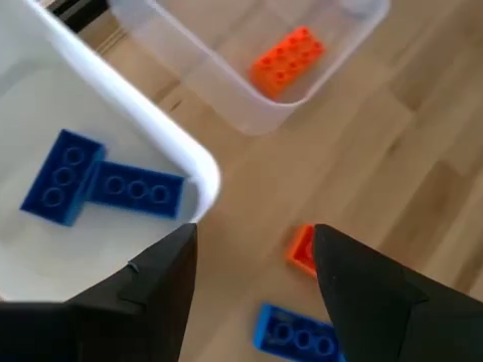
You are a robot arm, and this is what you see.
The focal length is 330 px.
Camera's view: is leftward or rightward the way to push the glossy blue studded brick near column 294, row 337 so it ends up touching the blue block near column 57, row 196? Leftward.
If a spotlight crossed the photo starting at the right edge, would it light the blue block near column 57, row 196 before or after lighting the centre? After.
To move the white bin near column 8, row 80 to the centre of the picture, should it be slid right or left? Right.
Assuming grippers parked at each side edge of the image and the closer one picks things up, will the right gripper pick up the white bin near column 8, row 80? No.
